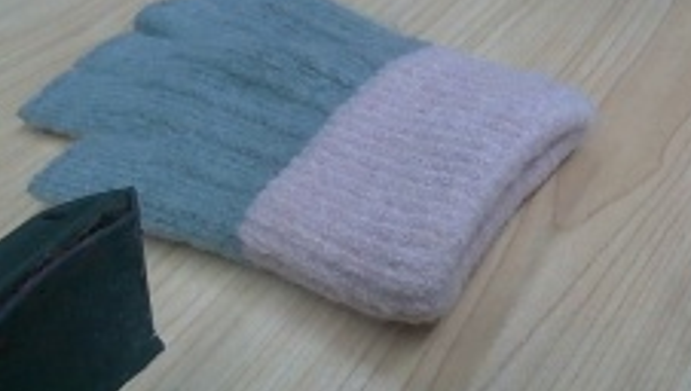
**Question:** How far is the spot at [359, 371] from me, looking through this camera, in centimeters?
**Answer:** Approx. 13.6 cm

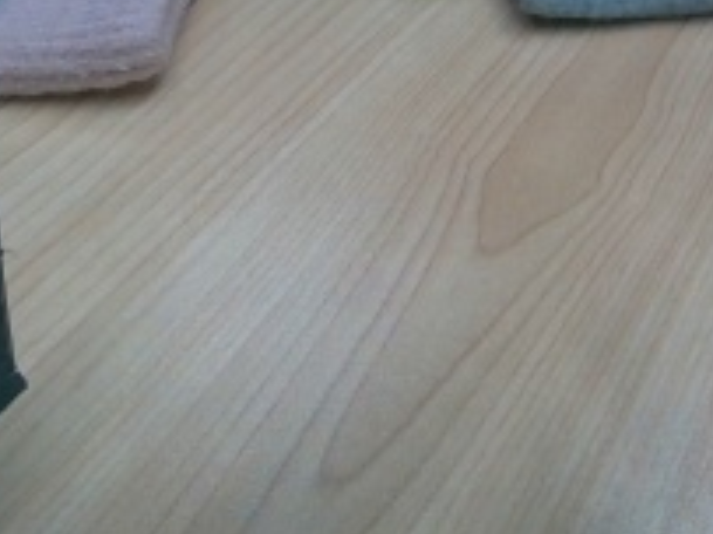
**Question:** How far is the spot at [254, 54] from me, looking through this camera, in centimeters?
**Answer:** Approx. 20.4 cm

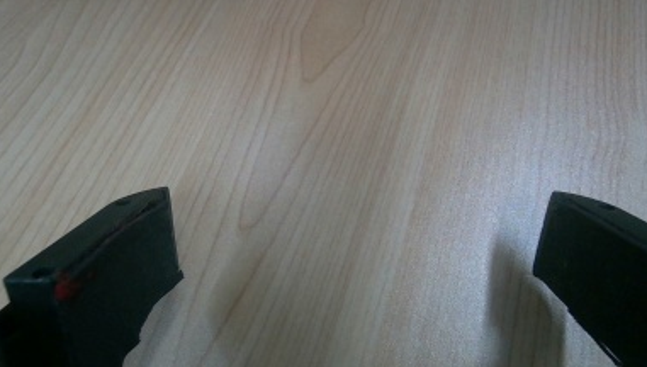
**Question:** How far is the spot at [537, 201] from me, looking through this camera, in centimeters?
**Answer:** Approx. 10.9 cm

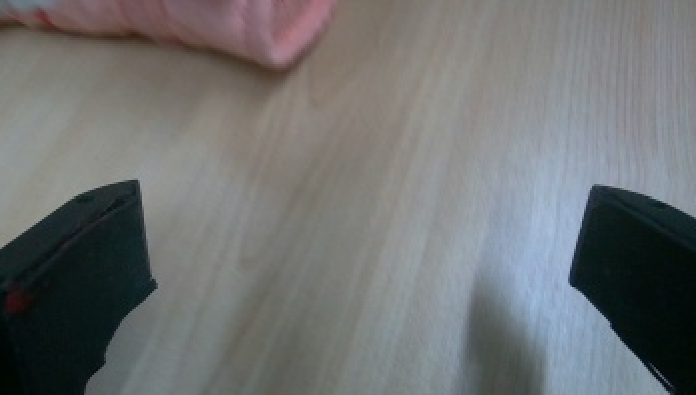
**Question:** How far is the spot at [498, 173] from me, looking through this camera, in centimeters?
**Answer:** Approx. 13.8 cm

